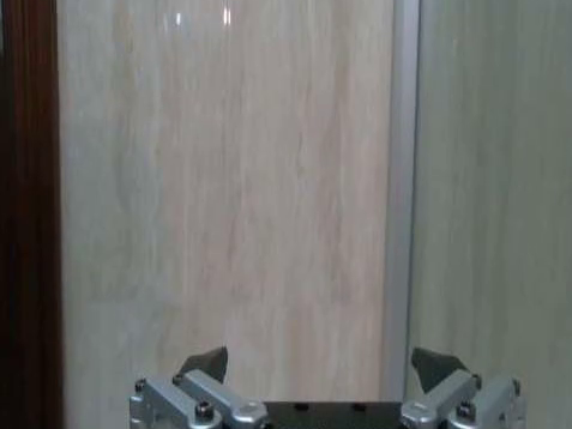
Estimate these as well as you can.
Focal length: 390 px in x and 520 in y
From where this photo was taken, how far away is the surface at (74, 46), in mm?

approx. 580 mm

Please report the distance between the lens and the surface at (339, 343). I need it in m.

approx. 0.629 m

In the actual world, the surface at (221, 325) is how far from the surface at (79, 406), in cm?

approx. 23.3 cm

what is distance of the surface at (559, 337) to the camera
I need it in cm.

approx. 30.4 cm

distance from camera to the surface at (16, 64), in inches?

approx. 22.2 in

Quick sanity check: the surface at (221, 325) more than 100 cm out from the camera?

no

